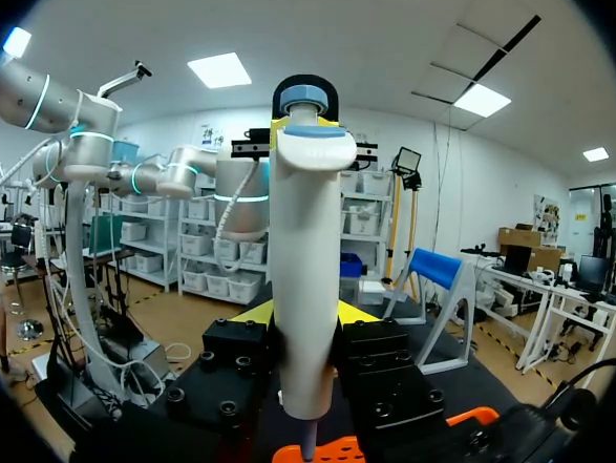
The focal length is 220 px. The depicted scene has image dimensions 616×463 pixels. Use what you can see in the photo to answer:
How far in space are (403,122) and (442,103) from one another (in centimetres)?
66.1

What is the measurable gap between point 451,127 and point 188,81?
12.051 ft

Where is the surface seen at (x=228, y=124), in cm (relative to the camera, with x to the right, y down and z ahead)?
(-114.4, -152.1, 276.1)

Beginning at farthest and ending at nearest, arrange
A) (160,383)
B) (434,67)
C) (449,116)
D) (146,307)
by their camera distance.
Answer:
1. (449,116)
2. (146,307)
3. (434,67)
4. (160,383)

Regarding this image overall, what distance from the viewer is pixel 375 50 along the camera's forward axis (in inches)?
56.11

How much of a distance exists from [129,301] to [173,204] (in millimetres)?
1382

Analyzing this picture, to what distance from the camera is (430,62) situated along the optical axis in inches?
53.98

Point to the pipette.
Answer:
[302, 238]

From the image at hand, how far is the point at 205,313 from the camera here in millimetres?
2060

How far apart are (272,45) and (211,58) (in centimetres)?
64.9

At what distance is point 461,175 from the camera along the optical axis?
2559mm

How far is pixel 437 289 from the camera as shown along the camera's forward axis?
2631mm

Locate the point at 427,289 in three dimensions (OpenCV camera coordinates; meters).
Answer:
(1.629, 0.803, 2.644)

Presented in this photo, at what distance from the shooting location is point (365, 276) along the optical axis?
7.354 ft

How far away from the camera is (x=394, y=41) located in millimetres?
1235

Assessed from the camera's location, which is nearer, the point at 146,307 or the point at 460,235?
the point at 146,307

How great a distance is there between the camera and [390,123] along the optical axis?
2.600 m
